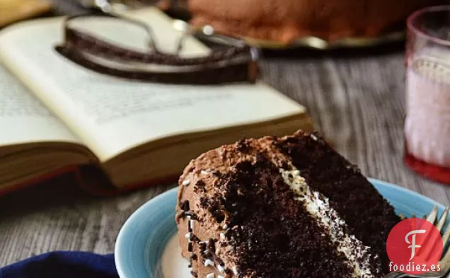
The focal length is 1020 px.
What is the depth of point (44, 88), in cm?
64.3
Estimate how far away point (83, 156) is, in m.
0.557
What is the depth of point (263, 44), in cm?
78.3
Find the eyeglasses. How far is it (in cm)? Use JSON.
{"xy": [156, 58], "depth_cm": 68.0}
